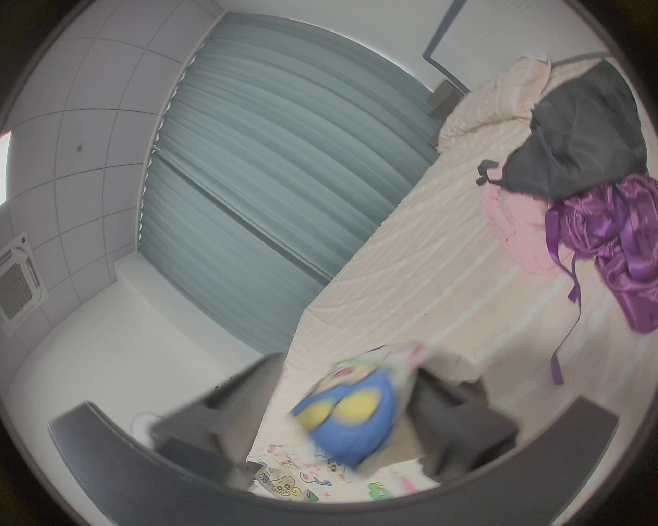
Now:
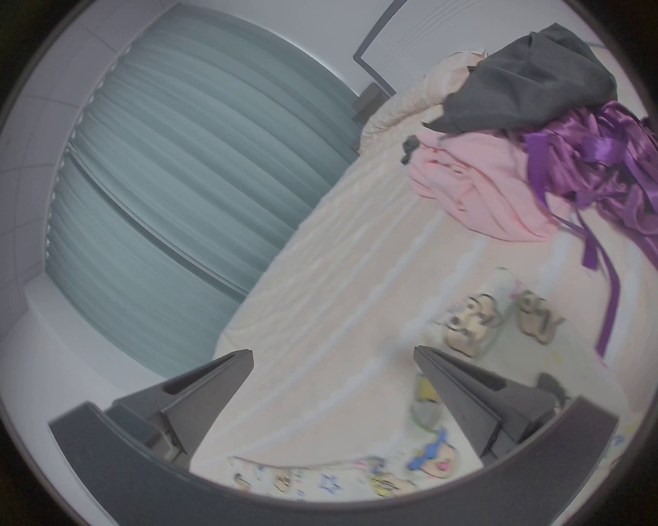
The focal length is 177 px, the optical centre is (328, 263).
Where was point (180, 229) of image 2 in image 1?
[274, 221]
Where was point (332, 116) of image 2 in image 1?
[408, 113]
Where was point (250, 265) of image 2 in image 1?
[335, 253]
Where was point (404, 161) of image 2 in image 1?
[479, 183]
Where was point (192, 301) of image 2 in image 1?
[280, 281]
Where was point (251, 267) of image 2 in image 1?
[336, 255]
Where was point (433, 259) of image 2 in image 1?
[485, 275]
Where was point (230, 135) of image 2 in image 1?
[315, 138]
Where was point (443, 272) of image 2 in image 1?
[489, 285]
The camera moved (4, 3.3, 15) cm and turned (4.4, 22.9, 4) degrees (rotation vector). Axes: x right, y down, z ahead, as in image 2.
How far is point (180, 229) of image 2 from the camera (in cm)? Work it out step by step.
In image 1: (274, 221)
Lens distortion: too large to triangulate
Depth: about 101.1 cm
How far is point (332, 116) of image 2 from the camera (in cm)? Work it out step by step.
In image 1: (408, 113)
Lens distortion: too large to triangulate
Depth: about 110.8 cm
